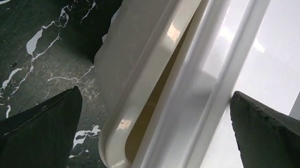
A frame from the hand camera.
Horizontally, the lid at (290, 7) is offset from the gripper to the right.
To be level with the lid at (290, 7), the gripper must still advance 1.7 inches.
